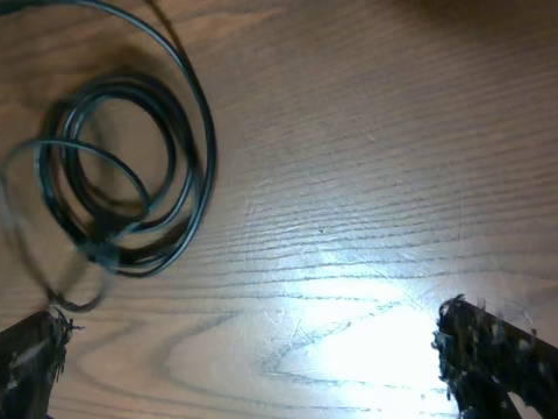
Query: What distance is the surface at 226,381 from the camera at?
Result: That's 28.5 centimetres.
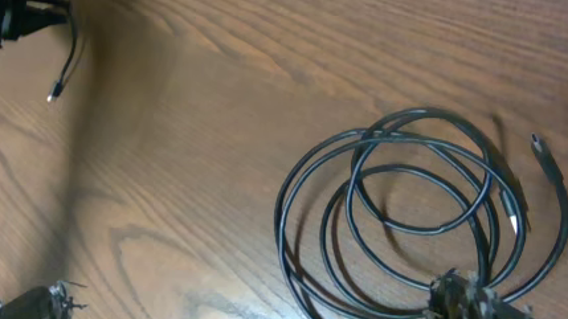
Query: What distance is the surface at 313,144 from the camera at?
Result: That's 36.8 centimetres.
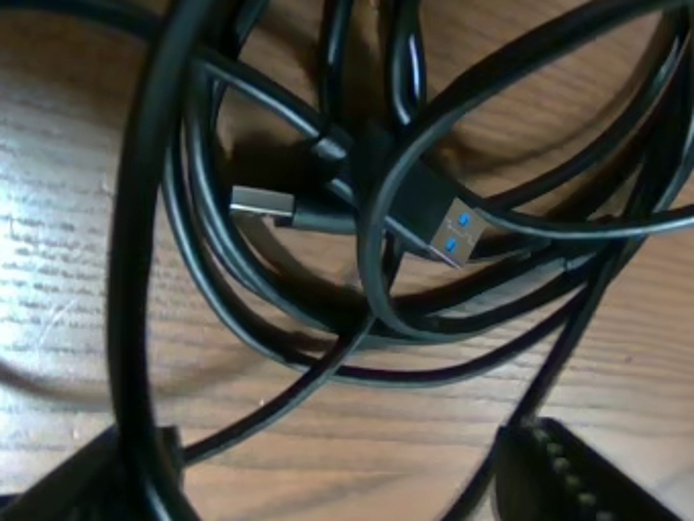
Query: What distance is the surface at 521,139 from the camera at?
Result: That's 15.9 centimetres.
